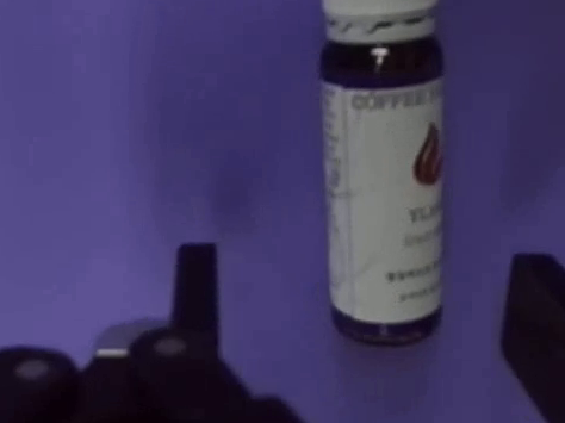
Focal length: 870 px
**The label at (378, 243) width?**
The label at (378, 243): about 2.3 cm.

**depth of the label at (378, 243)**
Roughly 18.1 cm from the viewpoint.

